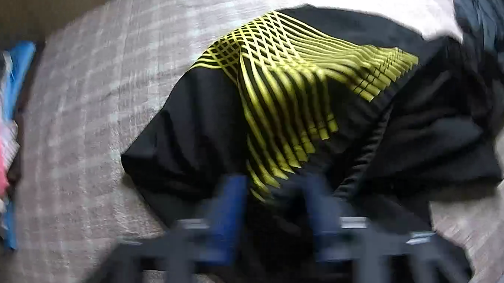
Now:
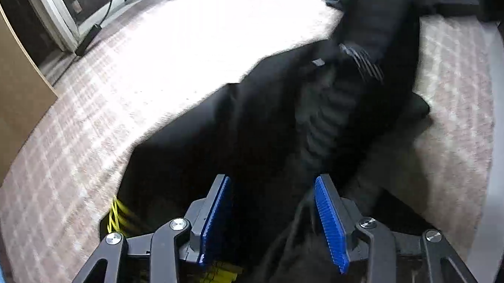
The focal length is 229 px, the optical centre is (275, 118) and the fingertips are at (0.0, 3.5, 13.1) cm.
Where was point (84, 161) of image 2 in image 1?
[170, 42]
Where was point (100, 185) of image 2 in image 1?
[176, 72]
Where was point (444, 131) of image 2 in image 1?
[496, 215]
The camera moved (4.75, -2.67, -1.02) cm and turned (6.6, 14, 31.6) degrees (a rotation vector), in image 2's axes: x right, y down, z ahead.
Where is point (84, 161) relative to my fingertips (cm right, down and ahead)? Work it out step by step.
Match in image 1: (170, 42)
Lens distortion: too large to triangulate
Depth: about 21.9 cm
Right of the camera: about -25.2 cm
Down from the camera: about 5.7 cm
From the fingertips = (right, down, depth) - fingertips = (-25.2, 5.7, 21.9) - (0.0, 3.5, 13.1) = (-25.2, 2.2, 8.8) cm
Is that point where the fingertips would close? no
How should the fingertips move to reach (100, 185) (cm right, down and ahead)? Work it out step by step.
Match in image 1: (176, 72)
Lens distortion: too large to triangulate
Depth: about 20.5 cm
Right of the camera: about -21.0 cm
Down from the camera: about 8.0 cm
From the fingertips = (right, down, depth) - fingertips = (-21.0, 8.0, 20.5) - (0.0, 3.5, 13.1) = (-21.0, 4.5, 7.4) cm
Is that point where the fingertips would close? no
